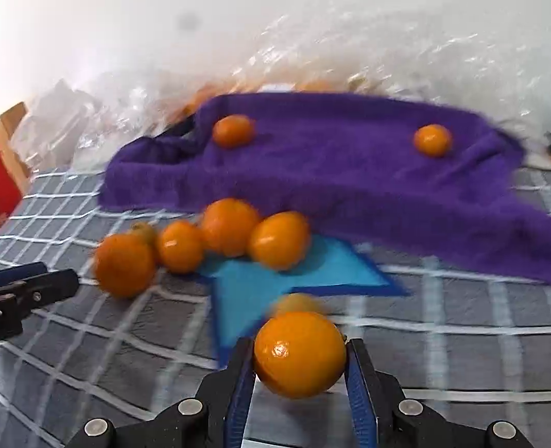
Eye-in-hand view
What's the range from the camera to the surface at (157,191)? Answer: 25.7 centimeters
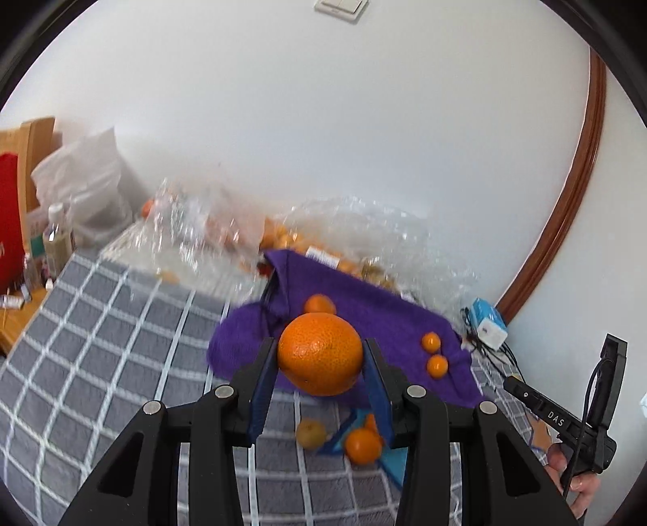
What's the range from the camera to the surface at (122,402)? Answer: 13.4 centimeters
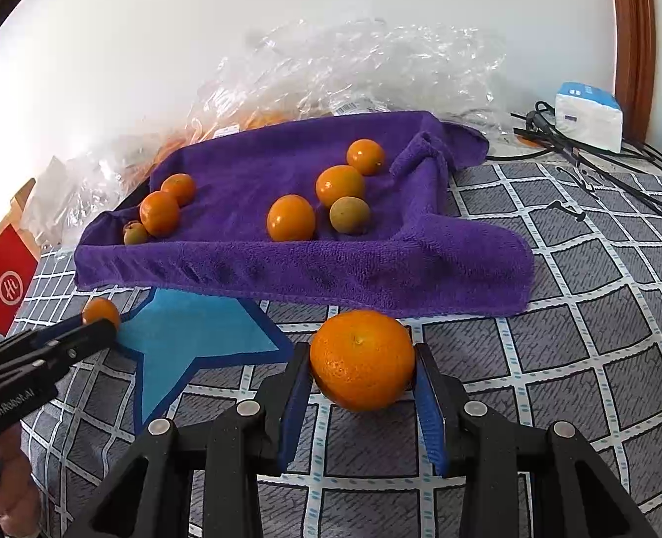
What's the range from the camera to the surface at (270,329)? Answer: 16.2 centimeters
